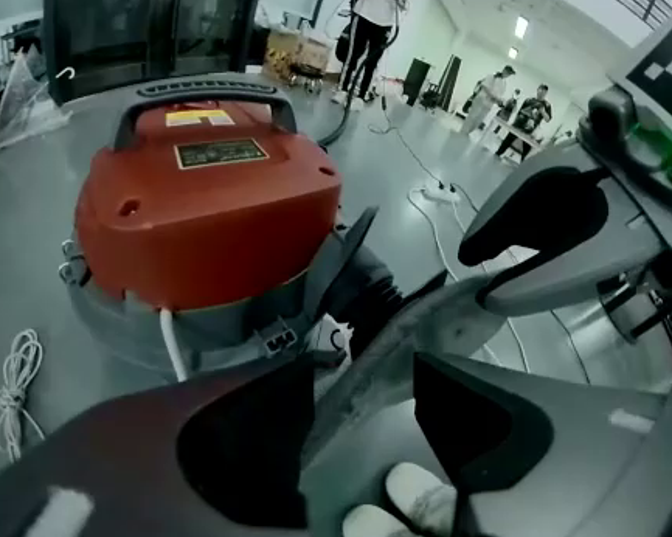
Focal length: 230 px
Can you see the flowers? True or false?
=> False
How far is the red vacuum cleaner at (200,214) from me, looking through this camera, in cm?
=> 10.4 cm
Determine the distance from the spot at (314,27) to the black fitting at (363,292). Give it in cm.
=> 351.5 cm
